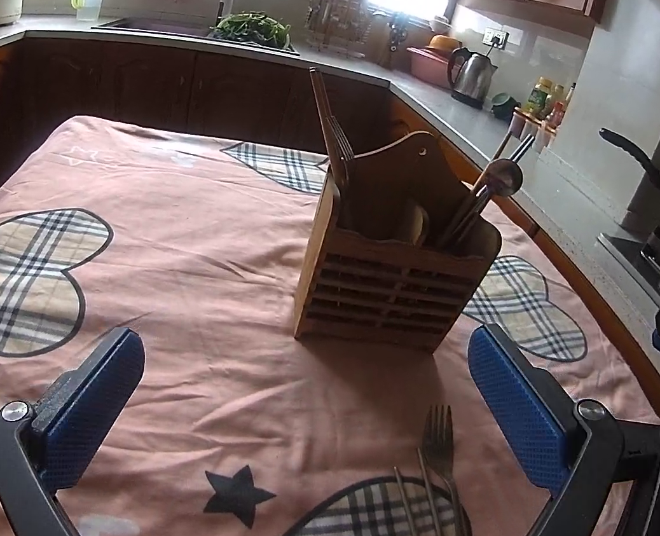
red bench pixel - No red bench in this image
